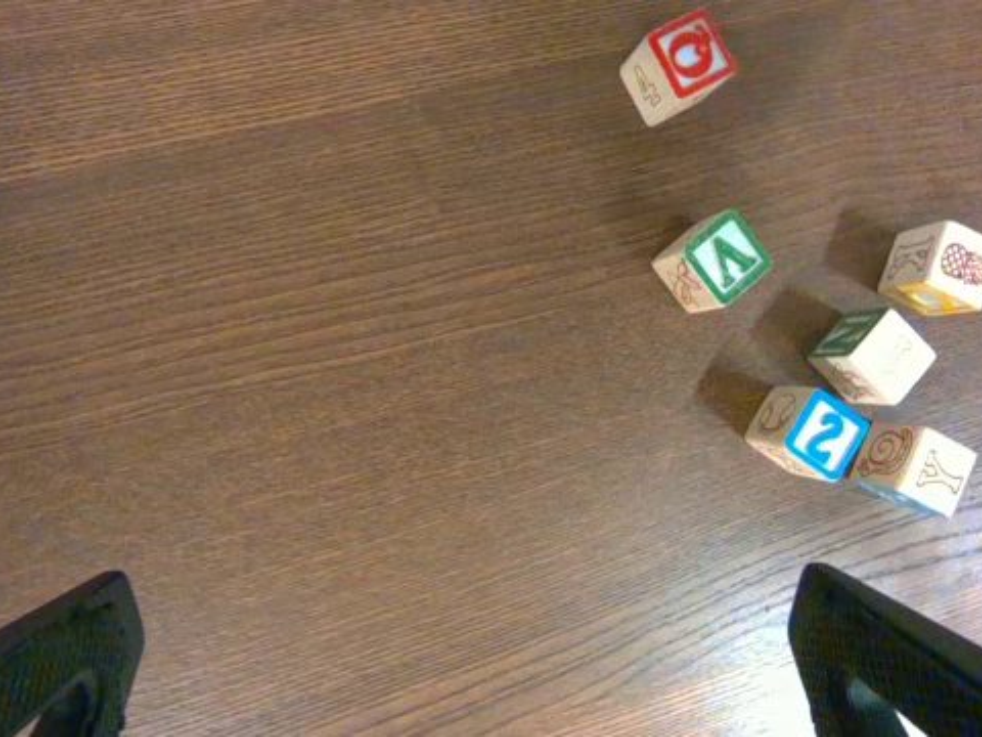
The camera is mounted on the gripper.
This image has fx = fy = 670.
If the arm must grab whichever item is horizontally nearer the left edge of the image, which does it take, the green-V cube at 710,265 or the plain-faced block at 874,357? Answer: The green-V cube.
If the plain-faced block at 874,357 were nudged slightly to the right from the camera's view, would the plain-faced block at 874,357 and the green-V cube at 710,265 end up closer together or further apart? Answer: Further apart.
